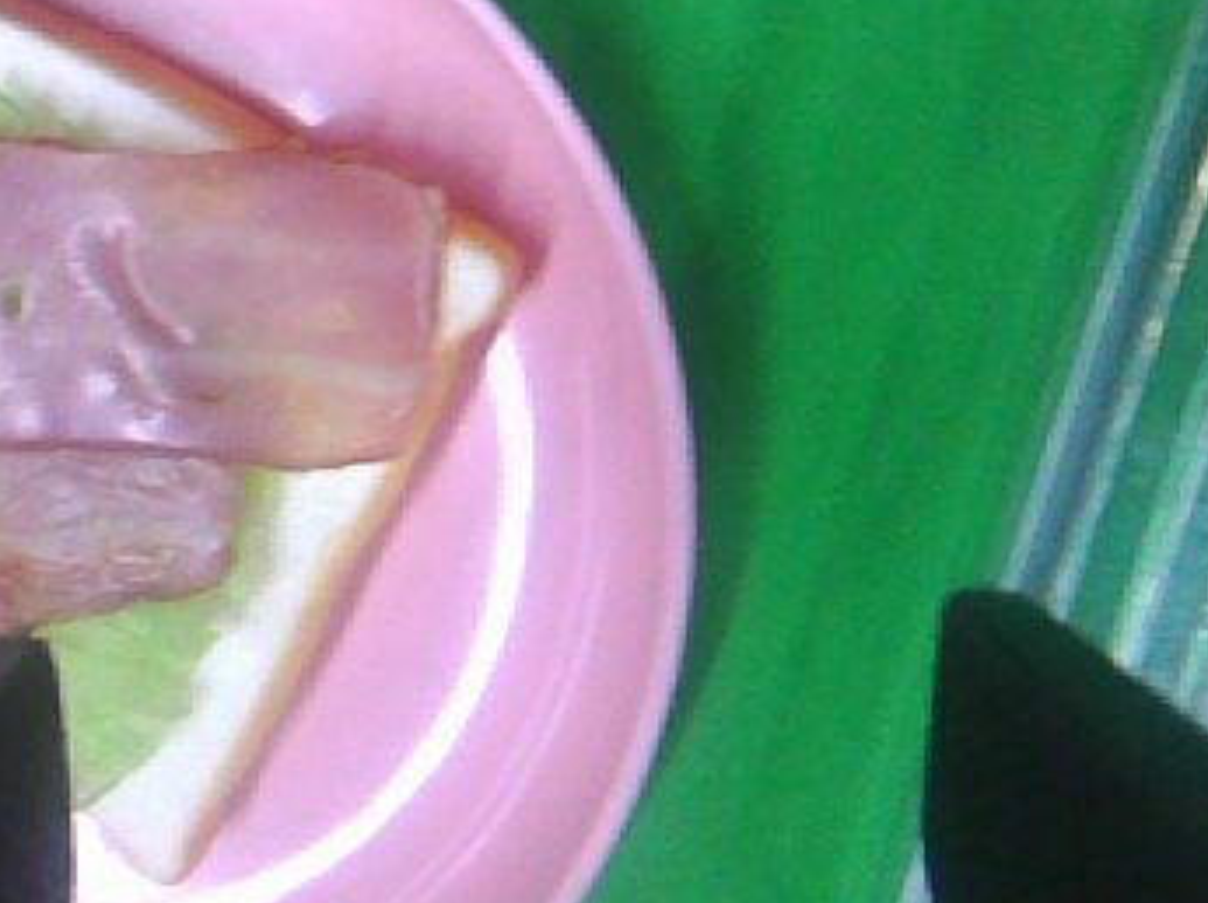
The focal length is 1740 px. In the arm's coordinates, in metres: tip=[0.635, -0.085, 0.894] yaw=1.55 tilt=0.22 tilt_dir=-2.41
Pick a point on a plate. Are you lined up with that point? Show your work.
Plate: at (442, 796)
Where the gripper would land: (586, 325)
Gap right in the picture: about -0.020 m
Gap up in the picture: about -0.077 m
Picture right, in the arm's axes = (cos(yaw), sin(yaw)) = (cos(1.55), sin(1.55)) = (0.021, 1.000)
Picture up, in the arm's axes = (-sin(yaw), cos(yaw)) = (-1.000, 0.021)
Move = gap right * picture right + gap up * picture up = -0.020 * (0.021, 1.000) + (-0.077) * (-1.000, 0.021) = (0.077, -0.022) m
Target = tip + move = (0.635, -0.085) + (0.077, -0.022) = (0.712, -0.107) m
Distance to move = sqrt(0.077^2 + (-0.022)^2) = 0.080 m
Lined up (within 0.02 m)? 0.080 >= 0.02, so no
